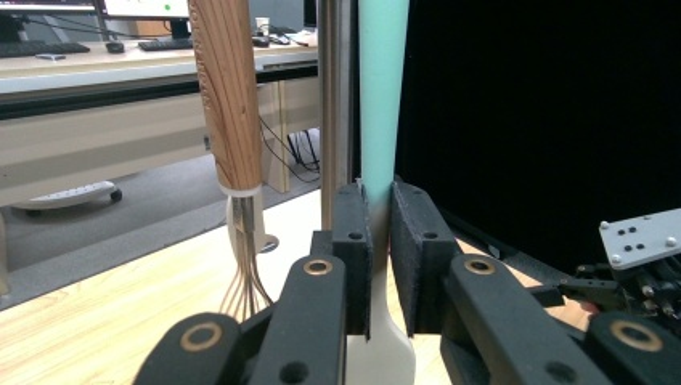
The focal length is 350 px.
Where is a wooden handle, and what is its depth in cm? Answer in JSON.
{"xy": [220, 26], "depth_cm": 10.5}
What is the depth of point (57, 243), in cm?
139.5
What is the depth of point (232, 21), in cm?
10.6
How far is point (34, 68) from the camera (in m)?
1.003
